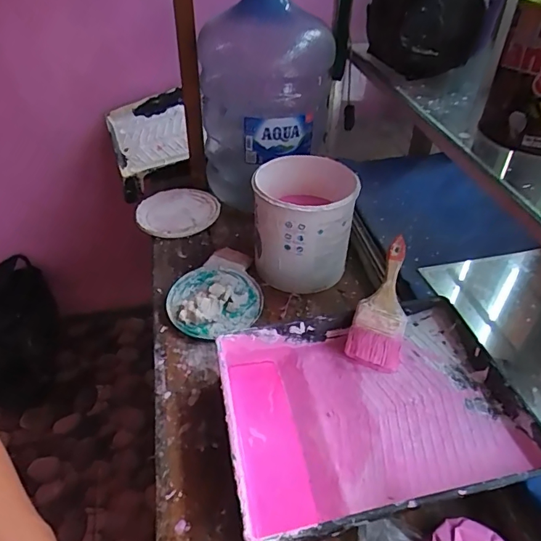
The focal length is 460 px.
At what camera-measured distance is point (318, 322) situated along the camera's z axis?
659 mm

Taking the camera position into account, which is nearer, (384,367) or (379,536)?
(379,536)

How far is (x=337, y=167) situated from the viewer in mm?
810

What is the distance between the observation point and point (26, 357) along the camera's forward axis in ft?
4.78

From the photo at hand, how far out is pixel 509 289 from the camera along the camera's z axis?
1.14 metres

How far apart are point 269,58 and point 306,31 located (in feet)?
0.27

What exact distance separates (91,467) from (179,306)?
82.4cm

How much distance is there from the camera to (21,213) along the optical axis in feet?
4.93

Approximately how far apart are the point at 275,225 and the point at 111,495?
96.8cm

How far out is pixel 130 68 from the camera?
4.071 feet

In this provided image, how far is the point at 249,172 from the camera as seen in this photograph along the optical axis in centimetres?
92.2

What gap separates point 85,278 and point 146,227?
28.77 inches

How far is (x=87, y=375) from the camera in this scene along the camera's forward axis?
1.55 metres

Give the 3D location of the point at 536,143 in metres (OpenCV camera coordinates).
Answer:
(0.315, -0.151, 0.542)

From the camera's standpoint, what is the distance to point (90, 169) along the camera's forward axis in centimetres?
143.8

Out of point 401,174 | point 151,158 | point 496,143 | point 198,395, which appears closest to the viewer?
point 496,143

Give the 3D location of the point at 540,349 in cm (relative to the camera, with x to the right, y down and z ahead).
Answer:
(63.6, 18.5, 107.7)

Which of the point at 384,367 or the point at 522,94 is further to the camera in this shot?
the point at 384,367

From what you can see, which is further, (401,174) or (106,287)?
(106,287)

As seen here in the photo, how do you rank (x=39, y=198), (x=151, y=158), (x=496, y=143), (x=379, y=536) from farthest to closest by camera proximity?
(x=39, y=198) > (x=151, y=158) > (x=496, y=143) > (x=379, y=536)

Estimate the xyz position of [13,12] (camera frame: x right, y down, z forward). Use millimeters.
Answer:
(-683, -687, 1219)

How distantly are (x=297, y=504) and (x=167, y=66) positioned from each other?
107.6 cm

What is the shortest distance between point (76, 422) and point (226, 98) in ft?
3.53
